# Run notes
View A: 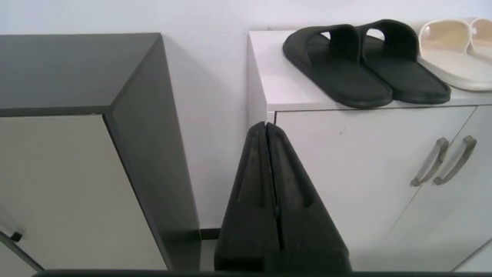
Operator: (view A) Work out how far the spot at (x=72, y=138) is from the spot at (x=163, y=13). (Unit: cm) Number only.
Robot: 34.1
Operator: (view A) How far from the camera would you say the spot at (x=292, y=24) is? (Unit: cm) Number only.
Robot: 55.2
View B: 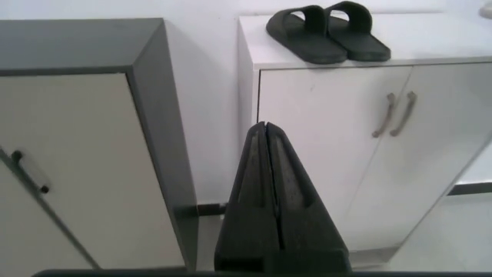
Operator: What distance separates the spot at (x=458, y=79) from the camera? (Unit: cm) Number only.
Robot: 42.7
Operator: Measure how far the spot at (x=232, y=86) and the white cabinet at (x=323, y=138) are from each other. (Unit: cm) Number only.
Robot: 35.2
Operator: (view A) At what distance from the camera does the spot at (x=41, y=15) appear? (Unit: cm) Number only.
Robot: 51.6
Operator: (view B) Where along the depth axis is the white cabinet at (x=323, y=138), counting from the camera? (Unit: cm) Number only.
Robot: 49.2
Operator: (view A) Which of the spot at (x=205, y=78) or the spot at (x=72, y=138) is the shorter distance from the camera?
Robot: spot at (x=72, y=138)
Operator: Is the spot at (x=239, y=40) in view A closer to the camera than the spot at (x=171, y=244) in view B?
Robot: Yep
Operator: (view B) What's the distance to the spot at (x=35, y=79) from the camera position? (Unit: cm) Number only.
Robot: 36.3
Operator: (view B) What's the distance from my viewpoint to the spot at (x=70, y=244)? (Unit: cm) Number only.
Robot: 64.0
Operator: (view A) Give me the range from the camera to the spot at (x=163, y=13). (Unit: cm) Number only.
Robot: 52.2
